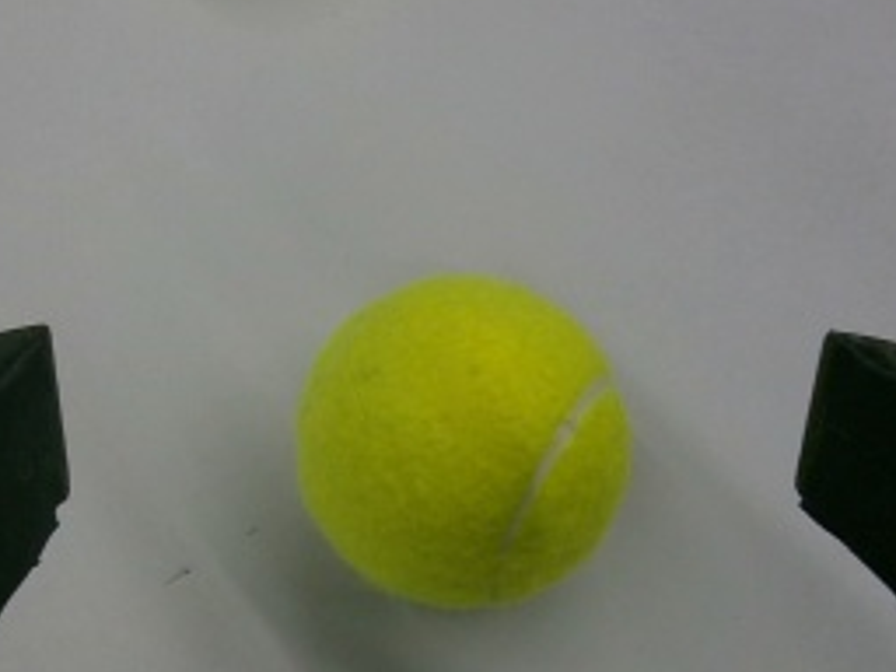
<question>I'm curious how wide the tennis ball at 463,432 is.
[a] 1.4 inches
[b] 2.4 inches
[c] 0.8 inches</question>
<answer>[b] 2.4 inches</answer>
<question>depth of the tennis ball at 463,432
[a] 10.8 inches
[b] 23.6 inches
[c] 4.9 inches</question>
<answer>[c] 4.9 inches</answer>
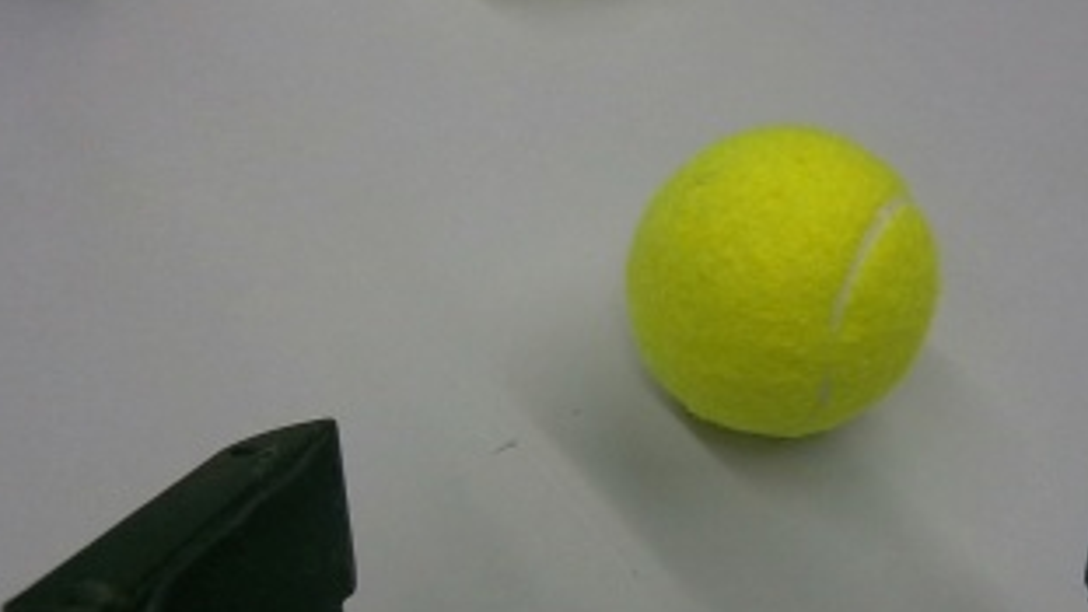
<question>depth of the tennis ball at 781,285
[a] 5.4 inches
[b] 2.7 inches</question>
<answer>[a] 5.4 inches</answer>
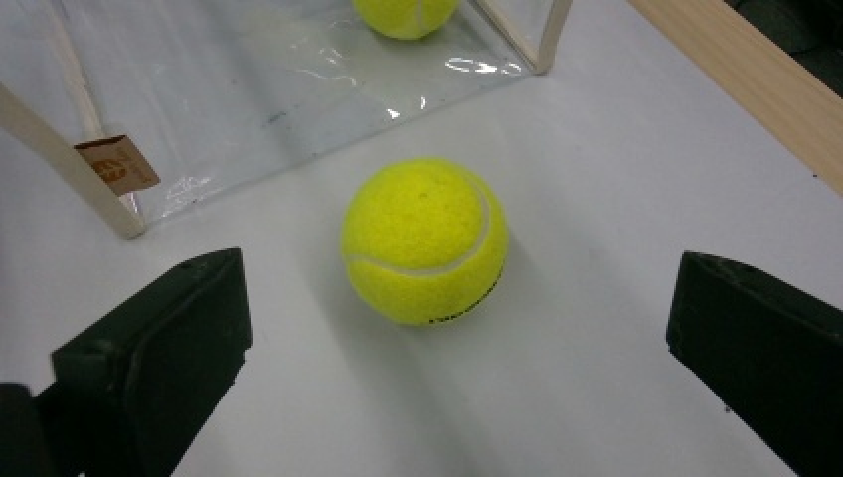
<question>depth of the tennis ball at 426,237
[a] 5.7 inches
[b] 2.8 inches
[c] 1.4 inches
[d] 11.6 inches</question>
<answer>[a] 5.7 inches</answer>
